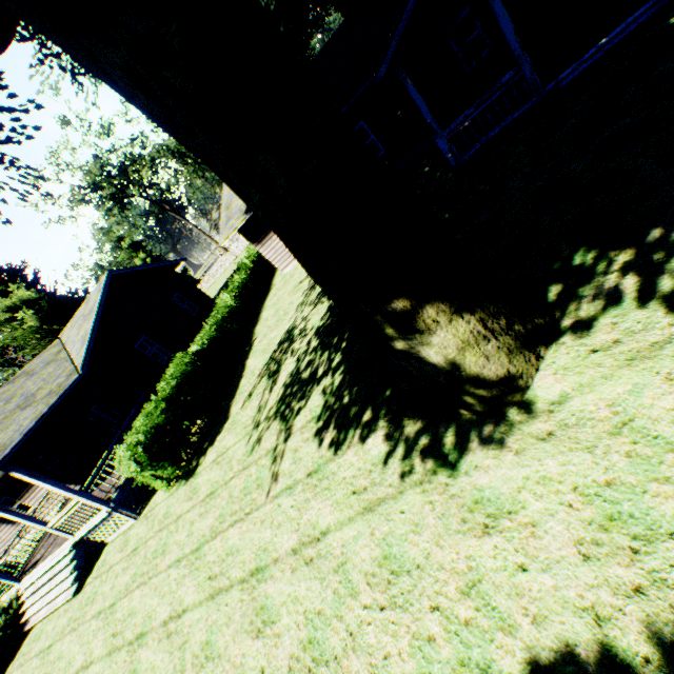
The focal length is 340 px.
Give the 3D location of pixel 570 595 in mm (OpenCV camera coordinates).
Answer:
(2081, 2306, 3006)

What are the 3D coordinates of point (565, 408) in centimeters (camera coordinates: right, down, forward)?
(271, 85, 401)

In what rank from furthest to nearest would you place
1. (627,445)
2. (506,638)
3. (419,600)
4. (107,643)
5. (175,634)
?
1. (107,643)
2. (175,634)
3. (419,600)
4. (627,445)
5. (506,638)

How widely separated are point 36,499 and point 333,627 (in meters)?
23.1

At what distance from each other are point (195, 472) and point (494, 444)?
9791mm

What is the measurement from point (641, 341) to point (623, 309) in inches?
22.2

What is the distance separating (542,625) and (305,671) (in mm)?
3085

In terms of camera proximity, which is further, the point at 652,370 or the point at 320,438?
the point at 320,438

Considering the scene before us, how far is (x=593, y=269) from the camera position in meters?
4.90

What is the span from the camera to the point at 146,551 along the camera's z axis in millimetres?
9875

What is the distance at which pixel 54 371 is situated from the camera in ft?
47.5

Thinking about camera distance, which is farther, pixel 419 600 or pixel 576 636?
pixel 419 600

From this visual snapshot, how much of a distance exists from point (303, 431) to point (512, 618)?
17.1 ft

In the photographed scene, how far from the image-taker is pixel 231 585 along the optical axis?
6332 mm

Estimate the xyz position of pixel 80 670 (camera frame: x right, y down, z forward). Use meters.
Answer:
(-6.39, 8.31, 8.40)

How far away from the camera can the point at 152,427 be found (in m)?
11.0

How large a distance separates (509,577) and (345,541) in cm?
241

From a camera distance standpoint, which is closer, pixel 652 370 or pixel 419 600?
pixel 652 370

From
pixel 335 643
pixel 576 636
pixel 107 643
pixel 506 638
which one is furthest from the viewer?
pixel 107 643

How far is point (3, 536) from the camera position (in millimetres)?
20969

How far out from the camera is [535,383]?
446 centimetres

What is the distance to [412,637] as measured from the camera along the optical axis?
145 inches

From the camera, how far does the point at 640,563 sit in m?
2.82
